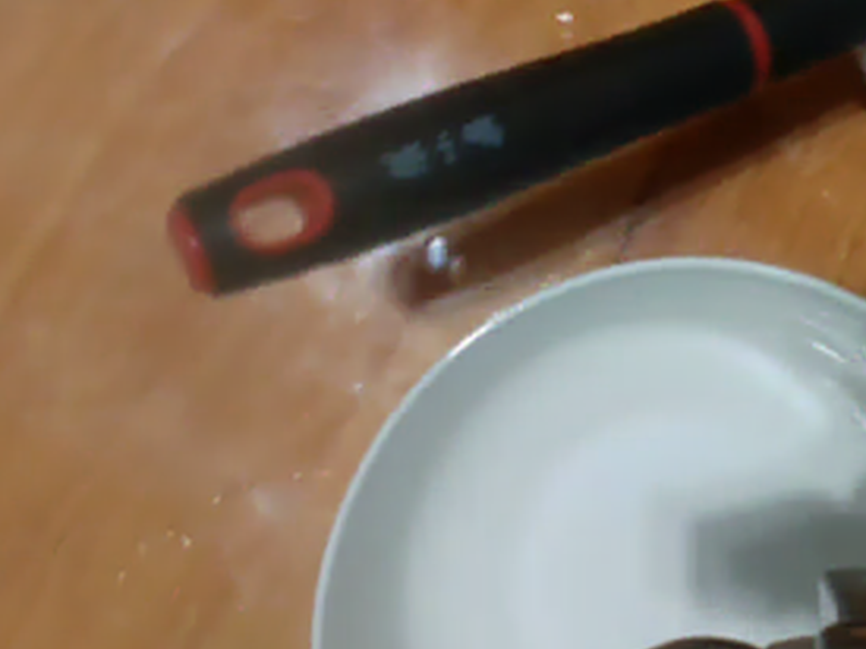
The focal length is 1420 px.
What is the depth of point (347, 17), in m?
0.424
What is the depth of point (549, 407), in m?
0.403
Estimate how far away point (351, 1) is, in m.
0.424
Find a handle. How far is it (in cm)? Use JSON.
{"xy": [426, 162], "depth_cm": 27.9}
